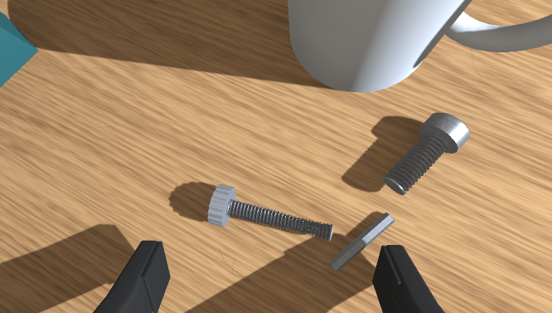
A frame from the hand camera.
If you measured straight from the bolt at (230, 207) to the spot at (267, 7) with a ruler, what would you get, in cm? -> 11.4 cm
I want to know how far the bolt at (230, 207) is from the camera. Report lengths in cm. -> 13.4 cm
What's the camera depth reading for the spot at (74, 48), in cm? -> 17.2 cm
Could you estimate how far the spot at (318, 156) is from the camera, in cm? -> 14.7 cm
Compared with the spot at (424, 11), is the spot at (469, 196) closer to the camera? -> No
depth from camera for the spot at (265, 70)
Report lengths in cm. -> 15.9 cm
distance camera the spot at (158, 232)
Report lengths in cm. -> 14.7 cm
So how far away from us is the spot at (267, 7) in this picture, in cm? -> 16.6 cm
